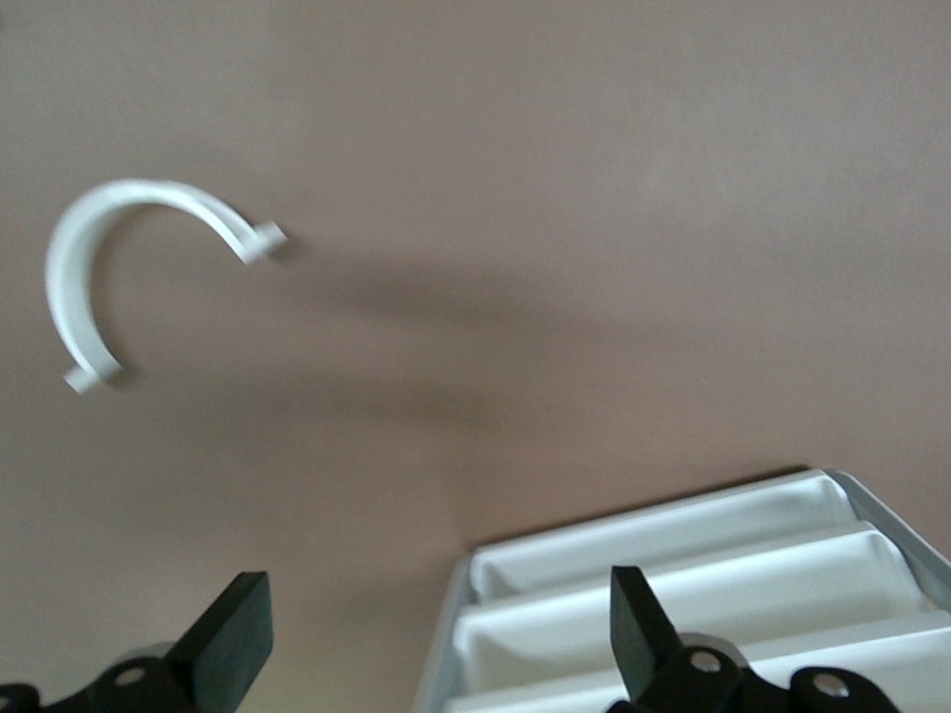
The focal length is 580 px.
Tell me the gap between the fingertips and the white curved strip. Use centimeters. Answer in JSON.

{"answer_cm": 37.2}

